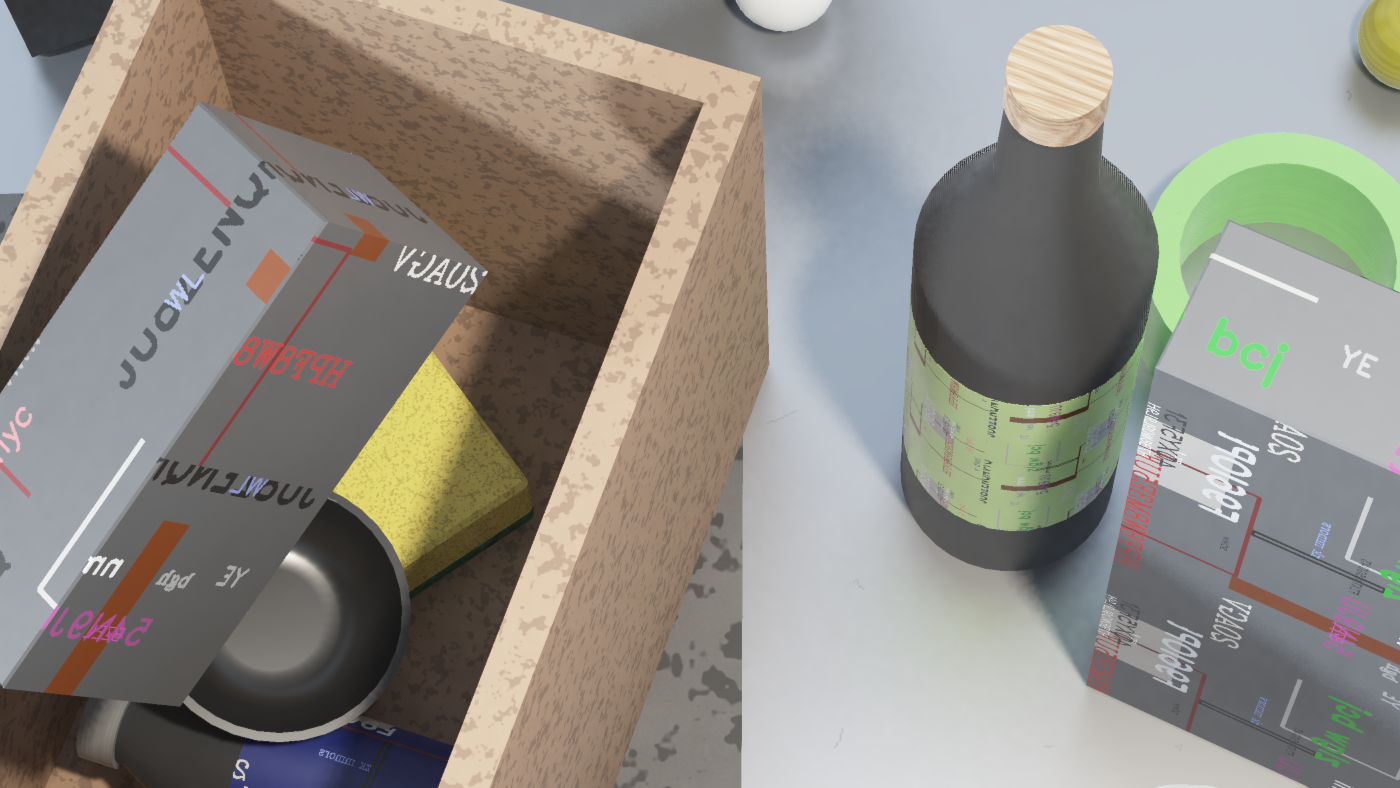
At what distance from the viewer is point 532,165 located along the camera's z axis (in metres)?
1.189

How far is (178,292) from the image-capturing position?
1.014 metres

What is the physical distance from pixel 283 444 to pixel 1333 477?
0.985 feet

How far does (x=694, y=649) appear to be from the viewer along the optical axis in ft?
4.159

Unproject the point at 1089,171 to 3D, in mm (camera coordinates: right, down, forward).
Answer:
(113, -65, 1048)

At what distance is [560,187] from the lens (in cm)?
119.7

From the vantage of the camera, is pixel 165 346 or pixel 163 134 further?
pixel 163 134

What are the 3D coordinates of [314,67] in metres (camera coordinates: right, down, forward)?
(-0.126, -0.106, 1.177)

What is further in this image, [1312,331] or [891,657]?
[891,657]

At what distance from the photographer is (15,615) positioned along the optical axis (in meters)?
1.026

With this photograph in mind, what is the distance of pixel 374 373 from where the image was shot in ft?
3.468

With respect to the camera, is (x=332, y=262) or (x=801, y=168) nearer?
(x=332, y=262)

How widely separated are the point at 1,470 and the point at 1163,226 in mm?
442

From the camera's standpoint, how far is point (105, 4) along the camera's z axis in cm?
132.3

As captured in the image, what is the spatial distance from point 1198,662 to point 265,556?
0.315 m

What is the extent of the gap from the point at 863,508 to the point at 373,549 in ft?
0.600

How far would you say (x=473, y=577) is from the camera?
127.7 cm
